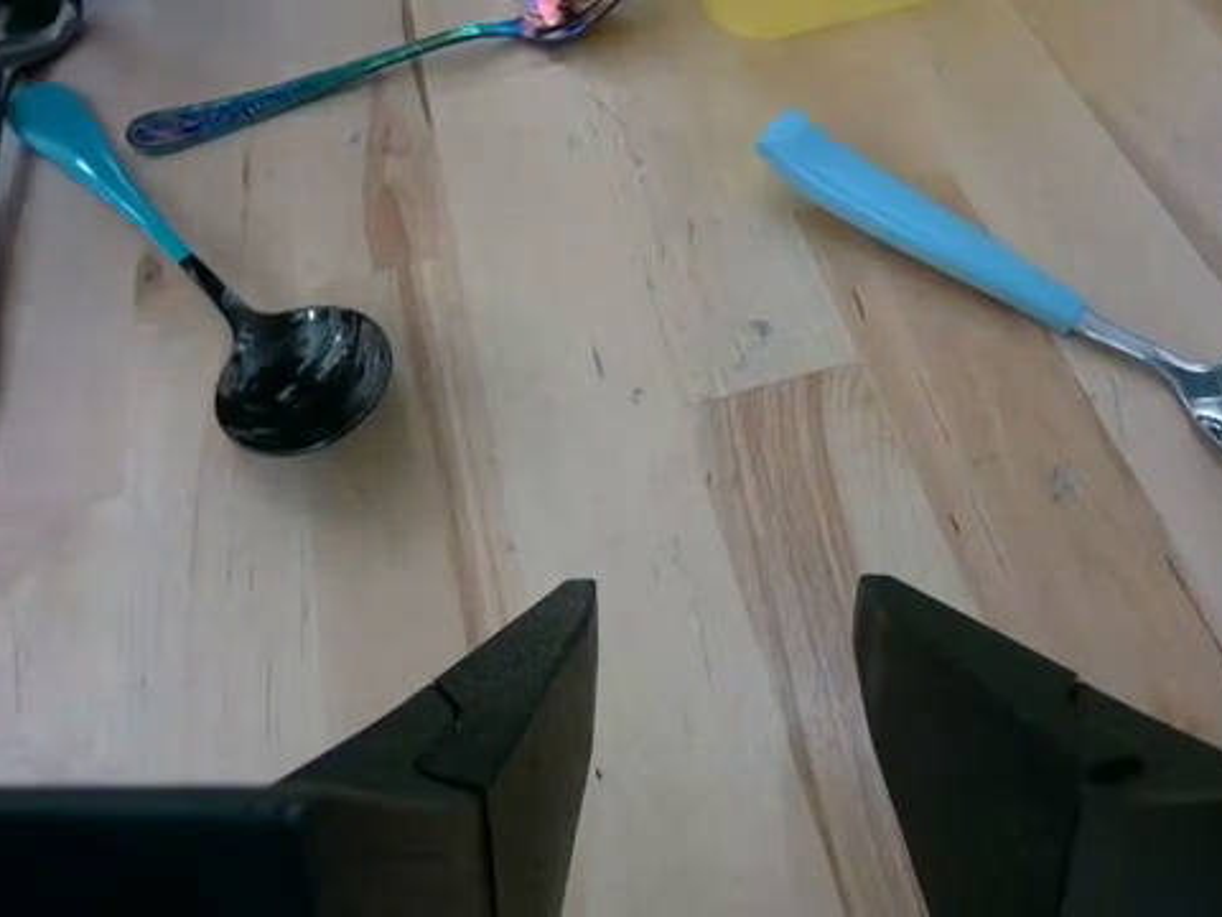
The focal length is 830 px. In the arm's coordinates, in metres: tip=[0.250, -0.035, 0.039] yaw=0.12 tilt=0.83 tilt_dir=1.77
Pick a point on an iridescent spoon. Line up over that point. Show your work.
Iridescent spoon: pixel (174, 128)
Where the gripper would land: (732, 699)
Gap right in the picture: about -0.161 m
Gap up in the picture: about 0.170 m
Picture right, in the arm's axes = (cos(yaw), sin(yaw)) = (cos(0.12), sin(0.12)) = (0.993, 0.120)
Picture up, in the arm's axes = (-sin(yaw), cos(yaw)) = (-0.120, 0.993)
Move = gap right * picture right + gap up * picture up = -0.161 * (0.993, 0.120) + 0.170 * (-0.120, 0.993) = (-0.180, 0.149) m
Goal = tip + move = (0.250, -0.035) + (-0.180, 0.149) = (0.070, 0.114) m
Length of the move = sqrt((-0.180)^2 + 0.149^2) = 0.234 m
Lined up to begin with (within 0.02 m)? 0.234 >= 0.02, so no
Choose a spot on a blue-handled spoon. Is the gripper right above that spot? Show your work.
Blue-handled spoon: pixel (304, 380)
Where the gripper would land: (732, 699)
Gap right in the picture: about -0.092 m
Gap up in the picture: about 0.067 m
Picture right, in the arm's axes = (cos(yaw), sin(yaw)) = (cos(0.12), sin(0.12)) = (0.993, 0.120)
Picture up, in the arm's axes = (-sin(yaw), cos(yaw)) = (-0.120, 0.993)
Move = gap right * picture right + gap up * picture up = -0.092 * (0.993, 0.120) + 0.067 * (-0.120, 0.993) = (-0.099, 0.055) m
Goal = tip + move = (0.250, -0.035) + (-0.099, 0.055) = (0.151, 0.020) m
Length of the move = sqrt((-0.099)^2 + 0.055^2) = 0.113 m
Lined up (within 0.02 m)? 0.113 >= 0.02, so no
